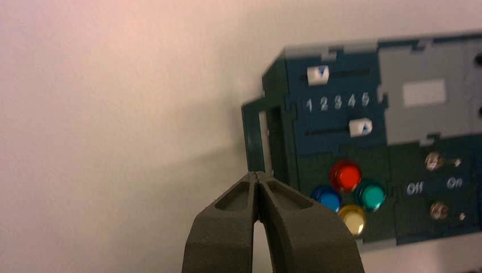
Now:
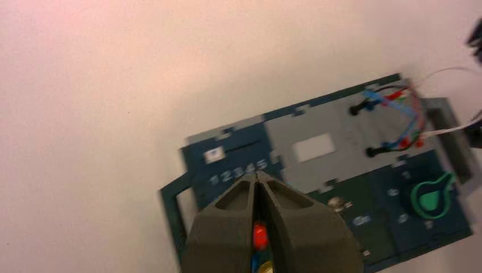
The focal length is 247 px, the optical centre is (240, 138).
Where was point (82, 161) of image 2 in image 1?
[44, 102]
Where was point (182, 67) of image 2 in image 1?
out of view
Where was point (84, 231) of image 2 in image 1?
[48, 184]
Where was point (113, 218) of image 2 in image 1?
[83, 172]
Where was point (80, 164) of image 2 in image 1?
[42, 105]
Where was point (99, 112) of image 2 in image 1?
[65, 41]
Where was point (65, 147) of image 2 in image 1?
[21, 82]
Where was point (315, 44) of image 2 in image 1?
out of view
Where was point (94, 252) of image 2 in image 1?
[60, 208]
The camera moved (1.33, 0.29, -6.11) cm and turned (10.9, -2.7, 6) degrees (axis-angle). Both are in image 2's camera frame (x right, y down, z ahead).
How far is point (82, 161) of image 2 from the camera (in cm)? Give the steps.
Same point in image 1: (44, 102)
Lens distortion: small
Corrected for the turn = (44, 102) rotated by (-10.9, 2.7, -6) degrees = (62, 169)
Disparity in x = 62 − 82 = -20 px
Pixels from centre = 62 − 240 = -178 px
Depth = (focal length × move right − pixels from centre × move ahead) ÷ disparity = (247 × 1.33 − (-178) × (-6.11)) ÷ (-20) = (328.51 − 1087.58) ÷ (-20) = -759.07 ÷ (-20) = 38.0 cm
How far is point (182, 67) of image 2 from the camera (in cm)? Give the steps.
Same point in image 1: out of view, so can't triangulate
Estimated depth ≈ 40.9 cm
